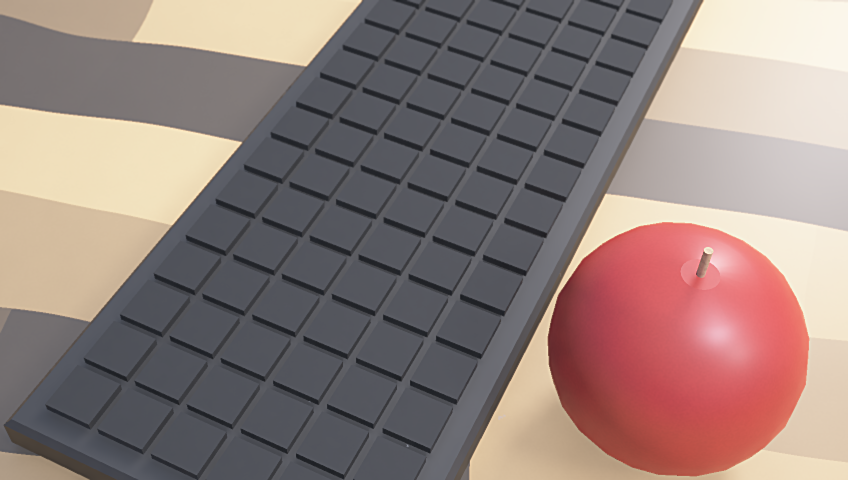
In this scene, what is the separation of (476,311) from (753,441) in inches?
3.85

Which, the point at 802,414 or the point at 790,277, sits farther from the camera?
the point at 790,277

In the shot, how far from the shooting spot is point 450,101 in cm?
42.9

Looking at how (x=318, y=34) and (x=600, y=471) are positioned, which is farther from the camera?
(x=318, y=34)

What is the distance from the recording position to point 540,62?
450 millimetres

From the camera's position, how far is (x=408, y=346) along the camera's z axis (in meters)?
0.35

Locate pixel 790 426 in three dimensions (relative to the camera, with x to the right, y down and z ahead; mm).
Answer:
(118, 60, 358)

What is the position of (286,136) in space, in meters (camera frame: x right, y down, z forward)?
(-0.051, -0.039, 0.414)

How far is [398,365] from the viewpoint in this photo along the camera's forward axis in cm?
34.8

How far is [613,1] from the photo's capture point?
473 mm

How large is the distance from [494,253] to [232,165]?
10.3 cm

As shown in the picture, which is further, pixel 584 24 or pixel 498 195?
pixel 584 24

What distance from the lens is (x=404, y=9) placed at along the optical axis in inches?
18.31

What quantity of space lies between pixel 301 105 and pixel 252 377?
0.12 m

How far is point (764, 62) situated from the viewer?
475 mm

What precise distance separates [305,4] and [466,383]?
0.720 ft

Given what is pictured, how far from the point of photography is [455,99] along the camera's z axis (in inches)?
16.95
